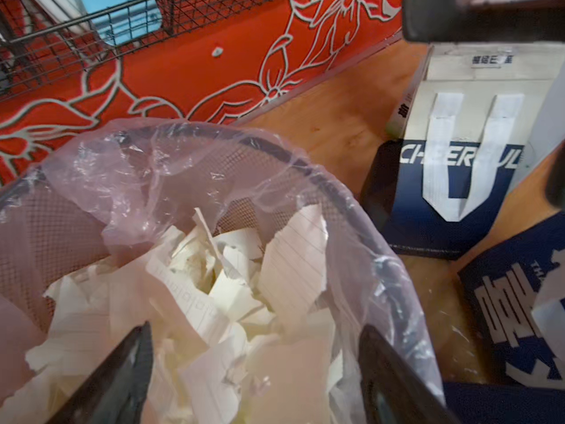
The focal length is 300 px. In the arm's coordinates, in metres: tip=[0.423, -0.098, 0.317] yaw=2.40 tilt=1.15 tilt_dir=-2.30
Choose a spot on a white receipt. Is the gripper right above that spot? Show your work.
White receipt: at (291, 284)
Where the gripper would land: (258, 377)
Error right in the picture ≈ 0.021 m
Error up in the picture ≈ 0.044 m
Picture right, in the arm's axes = (cos(yaw), sin(yaw)) = (cos(2.40), sin(2.40)) = (-0.737, 0.675)
Picture up, in the arm's axes = (-sin(yaw), cos(yaw)) = (-0.675, -0.737)
Move = error right × picture right + error up × picture up = 0.021 × (-0.737, 0.675) + 0.044 × (-0.675, -0.737) = (-0.045, -0.018) m
New position = tip + move = (0.423, -0.098) + (-0.045, -0.018) = (0.378, -0.116) m
Length of the move = √((-0.045)² + (-0.018)²) = 0.048 m
Lined up (within 0.02 m)? 0.048 ≥ 0.02, so no
